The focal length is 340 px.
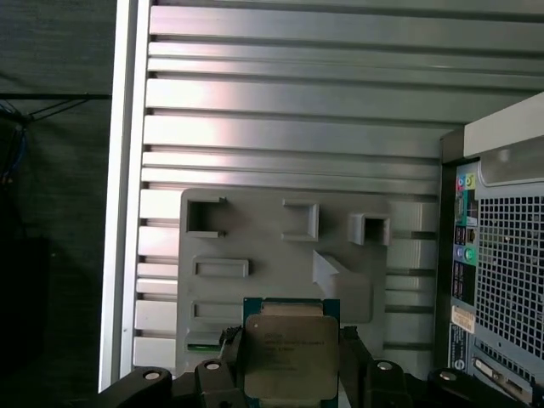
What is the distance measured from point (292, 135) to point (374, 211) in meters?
0.118

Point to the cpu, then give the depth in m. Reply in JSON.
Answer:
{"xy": [288, 350], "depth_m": 0.152}

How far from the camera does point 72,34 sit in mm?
1235

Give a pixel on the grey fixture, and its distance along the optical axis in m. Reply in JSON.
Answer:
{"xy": [281, 246], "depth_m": 0.354}

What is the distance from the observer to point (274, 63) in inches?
14.24

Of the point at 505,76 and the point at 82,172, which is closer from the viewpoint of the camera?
the point at 505,76

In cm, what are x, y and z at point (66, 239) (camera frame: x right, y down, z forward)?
(-72.9, 11.4, 119.8)

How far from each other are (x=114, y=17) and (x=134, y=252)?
1226 mm

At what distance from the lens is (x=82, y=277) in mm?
1192

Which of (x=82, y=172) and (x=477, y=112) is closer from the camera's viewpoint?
(x=477, y=112)

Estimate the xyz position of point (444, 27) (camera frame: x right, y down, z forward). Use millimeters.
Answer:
(188, -194, 360)

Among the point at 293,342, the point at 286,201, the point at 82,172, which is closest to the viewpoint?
the point at 293,342

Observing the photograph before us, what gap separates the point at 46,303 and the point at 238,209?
1.188 meters

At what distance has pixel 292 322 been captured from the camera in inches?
6.00

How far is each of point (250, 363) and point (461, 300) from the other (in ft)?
0.844

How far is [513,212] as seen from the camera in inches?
10.14

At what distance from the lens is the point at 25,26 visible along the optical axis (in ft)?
4.067

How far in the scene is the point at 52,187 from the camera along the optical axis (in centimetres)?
120.7

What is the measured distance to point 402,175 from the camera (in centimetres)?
36.0
